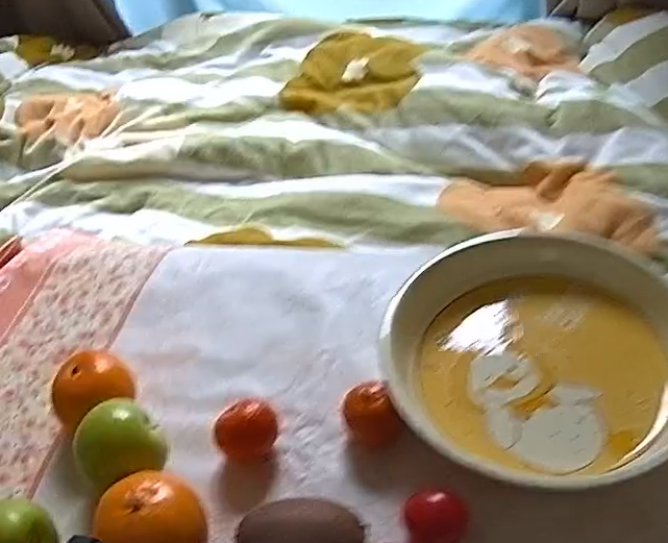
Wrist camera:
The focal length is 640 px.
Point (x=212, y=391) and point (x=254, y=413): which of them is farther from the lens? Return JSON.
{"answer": "point (x=212, y=391)"}
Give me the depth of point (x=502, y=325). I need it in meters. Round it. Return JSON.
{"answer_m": 0.40}
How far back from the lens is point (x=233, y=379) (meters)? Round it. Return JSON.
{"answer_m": 0.41}
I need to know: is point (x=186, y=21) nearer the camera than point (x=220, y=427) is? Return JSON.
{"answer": false}
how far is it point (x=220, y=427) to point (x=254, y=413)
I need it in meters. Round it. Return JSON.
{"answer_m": 0.02}
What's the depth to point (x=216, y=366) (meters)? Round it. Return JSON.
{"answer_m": 0.42}
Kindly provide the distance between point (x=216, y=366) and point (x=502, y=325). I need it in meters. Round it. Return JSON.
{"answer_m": 0.19}
